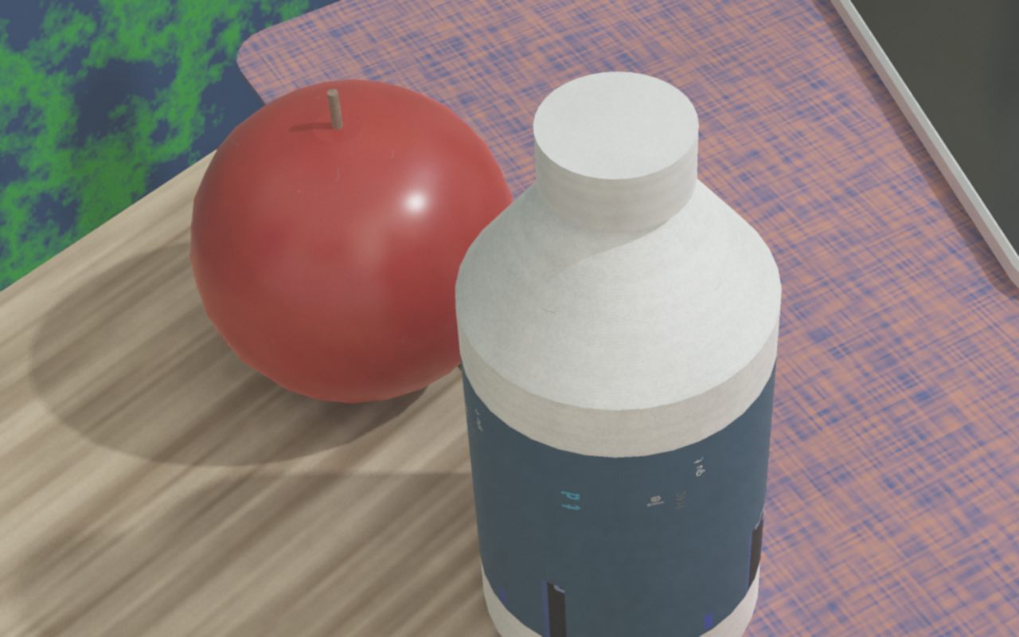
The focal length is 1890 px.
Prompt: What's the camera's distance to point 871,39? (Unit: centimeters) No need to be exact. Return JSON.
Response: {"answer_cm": 57}

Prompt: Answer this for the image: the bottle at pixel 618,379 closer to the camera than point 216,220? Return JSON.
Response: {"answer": true}

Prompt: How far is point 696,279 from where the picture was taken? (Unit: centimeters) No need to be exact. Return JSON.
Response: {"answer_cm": 35}

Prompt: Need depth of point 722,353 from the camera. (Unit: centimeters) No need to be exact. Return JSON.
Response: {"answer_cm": 36}

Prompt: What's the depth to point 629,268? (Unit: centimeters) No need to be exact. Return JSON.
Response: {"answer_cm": 35}

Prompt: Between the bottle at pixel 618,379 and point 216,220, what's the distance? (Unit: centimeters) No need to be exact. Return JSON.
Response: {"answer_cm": 13}

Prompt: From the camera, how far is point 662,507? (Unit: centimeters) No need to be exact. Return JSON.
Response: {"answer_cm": 37}

